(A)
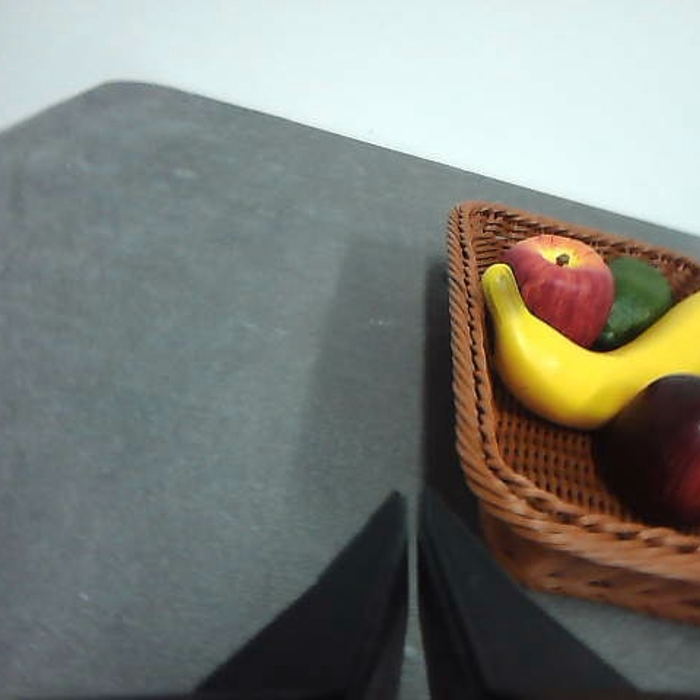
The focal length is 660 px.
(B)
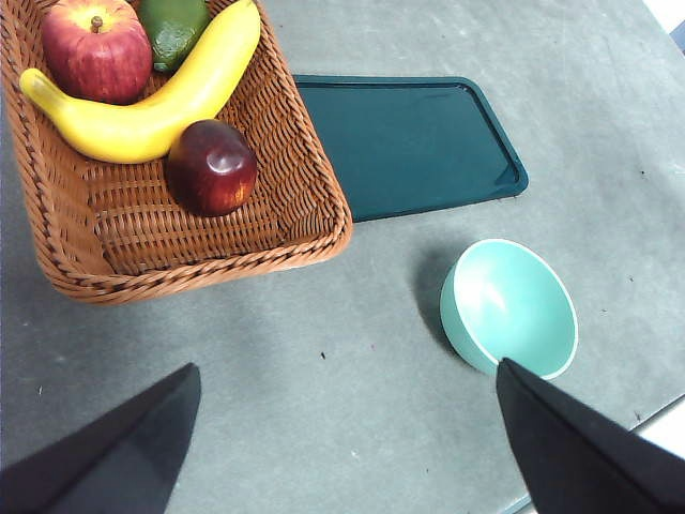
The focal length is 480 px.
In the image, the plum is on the left.
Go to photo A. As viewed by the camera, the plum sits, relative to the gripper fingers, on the right.
